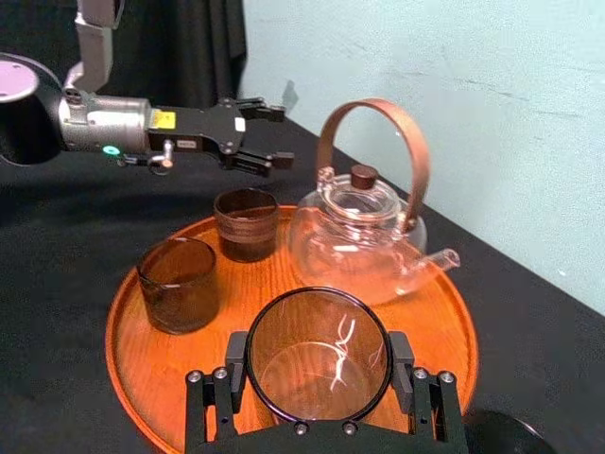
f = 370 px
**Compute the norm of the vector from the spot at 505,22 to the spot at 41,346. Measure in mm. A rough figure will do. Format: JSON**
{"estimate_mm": 562}

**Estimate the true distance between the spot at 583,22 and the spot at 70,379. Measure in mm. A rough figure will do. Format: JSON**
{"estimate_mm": 547}

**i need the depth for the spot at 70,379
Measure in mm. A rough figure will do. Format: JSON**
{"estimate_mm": 291}

